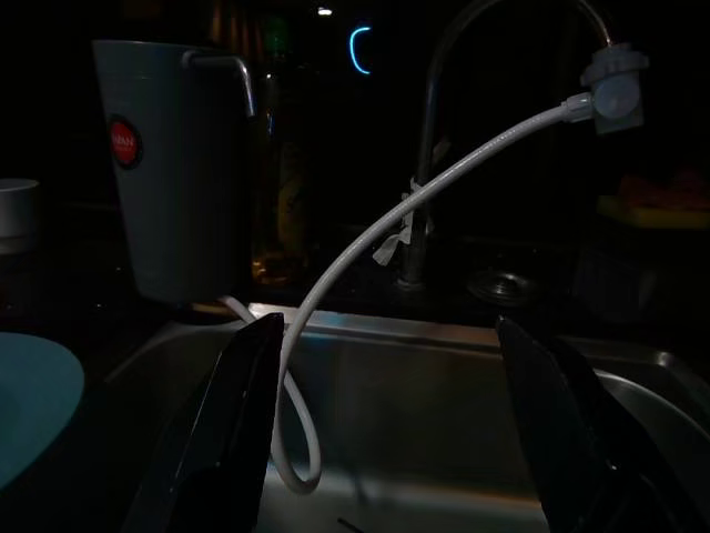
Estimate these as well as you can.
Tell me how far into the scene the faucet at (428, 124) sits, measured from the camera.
Maybe 17.0 in.

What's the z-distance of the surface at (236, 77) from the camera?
That's 15.6 in.

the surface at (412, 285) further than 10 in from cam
Yes

